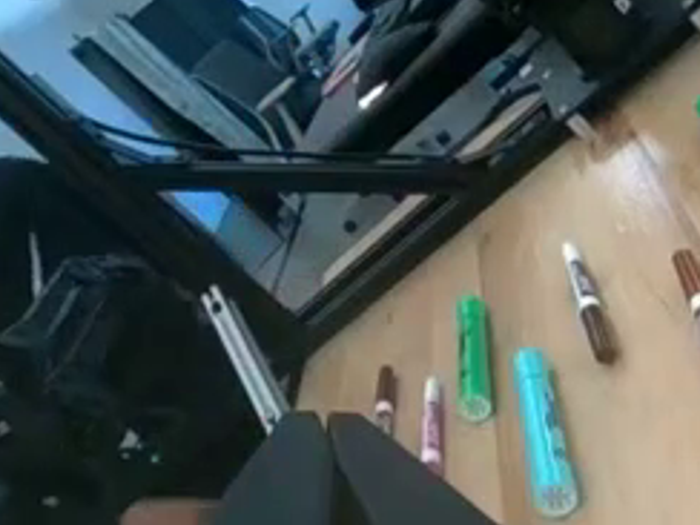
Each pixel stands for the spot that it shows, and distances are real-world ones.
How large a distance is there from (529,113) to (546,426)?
15.46 inches

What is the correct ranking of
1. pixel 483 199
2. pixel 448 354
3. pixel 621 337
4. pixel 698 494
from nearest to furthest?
pixel 698 494 → pixel 621 337 → pixel 448 354 → pixel 483 199

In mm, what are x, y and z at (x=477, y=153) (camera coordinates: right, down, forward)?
(101, -88, 780)

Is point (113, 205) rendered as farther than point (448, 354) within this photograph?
Yes

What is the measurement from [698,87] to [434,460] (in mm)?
303

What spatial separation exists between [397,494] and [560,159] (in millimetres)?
665

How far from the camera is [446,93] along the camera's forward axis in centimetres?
109.5

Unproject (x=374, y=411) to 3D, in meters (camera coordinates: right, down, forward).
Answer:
(0.015, 0.102, 0.638)

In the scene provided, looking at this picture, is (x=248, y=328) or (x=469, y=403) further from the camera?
(x=248, y=328)

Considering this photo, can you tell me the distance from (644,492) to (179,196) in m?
0.54

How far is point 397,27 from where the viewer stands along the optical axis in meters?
1.15

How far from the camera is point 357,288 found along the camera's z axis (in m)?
0.82

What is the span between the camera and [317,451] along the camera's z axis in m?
0.09

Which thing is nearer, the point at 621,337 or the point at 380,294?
the point at 621,337

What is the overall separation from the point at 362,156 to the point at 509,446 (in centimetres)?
34.9

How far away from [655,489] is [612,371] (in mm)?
92

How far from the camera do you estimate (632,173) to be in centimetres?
60.8

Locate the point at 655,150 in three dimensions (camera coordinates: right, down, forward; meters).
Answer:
(0.187, -0.069, 0.607)

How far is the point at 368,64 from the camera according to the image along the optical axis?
1.12 m

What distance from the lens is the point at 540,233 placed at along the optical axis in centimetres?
64.8

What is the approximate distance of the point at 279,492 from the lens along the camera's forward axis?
0.268 feet

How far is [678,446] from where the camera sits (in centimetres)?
39.1

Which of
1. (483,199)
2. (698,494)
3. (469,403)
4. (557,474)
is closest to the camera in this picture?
(698,494)
